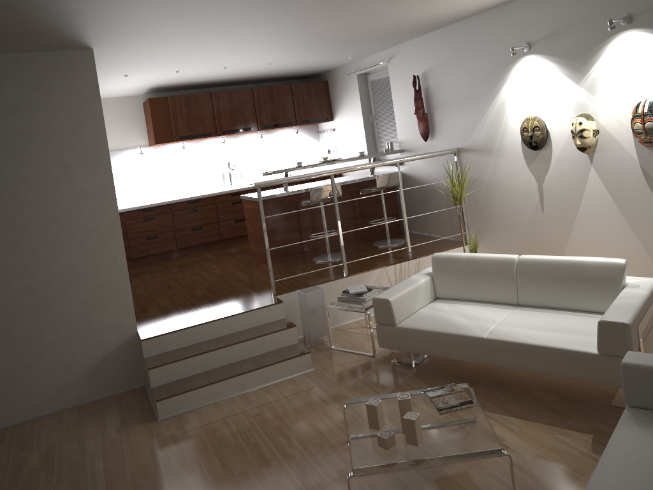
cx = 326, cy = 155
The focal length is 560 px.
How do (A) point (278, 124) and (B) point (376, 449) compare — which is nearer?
(B) point (376, 449)

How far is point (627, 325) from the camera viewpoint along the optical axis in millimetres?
3096

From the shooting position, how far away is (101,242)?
453 centimetres

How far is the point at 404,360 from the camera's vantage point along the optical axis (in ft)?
14.4

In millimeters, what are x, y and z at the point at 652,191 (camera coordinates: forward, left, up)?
(4097, -2389, -265)

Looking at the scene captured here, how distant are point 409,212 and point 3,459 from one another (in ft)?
15.9

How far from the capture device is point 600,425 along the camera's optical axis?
3.16 meters

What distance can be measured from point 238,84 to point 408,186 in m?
3.23

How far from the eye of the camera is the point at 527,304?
4.08 meters

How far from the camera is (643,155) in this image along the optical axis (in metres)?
4.12

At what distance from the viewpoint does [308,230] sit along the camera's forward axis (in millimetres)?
6679

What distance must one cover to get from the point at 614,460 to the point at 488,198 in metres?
3.61

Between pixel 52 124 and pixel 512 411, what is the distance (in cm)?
390

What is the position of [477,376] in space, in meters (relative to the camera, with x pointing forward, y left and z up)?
(3.96, -1.07, -1.56)

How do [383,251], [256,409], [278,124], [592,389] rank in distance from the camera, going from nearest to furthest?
[592,389] → [256,409] → [383,251] → [278,124]

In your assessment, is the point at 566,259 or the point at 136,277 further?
the point at 136,277

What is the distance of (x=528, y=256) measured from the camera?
4.15m

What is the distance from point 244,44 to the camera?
5329 mm

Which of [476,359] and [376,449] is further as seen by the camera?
[476,359]

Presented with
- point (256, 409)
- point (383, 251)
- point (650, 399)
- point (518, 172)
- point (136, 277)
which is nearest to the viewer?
point (650, 399)

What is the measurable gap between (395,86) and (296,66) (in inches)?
53.8

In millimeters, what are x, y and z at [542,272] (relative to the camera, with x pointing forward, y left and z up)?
(4019, -1558, -838)

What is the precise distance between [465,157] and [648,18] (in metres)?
2.39
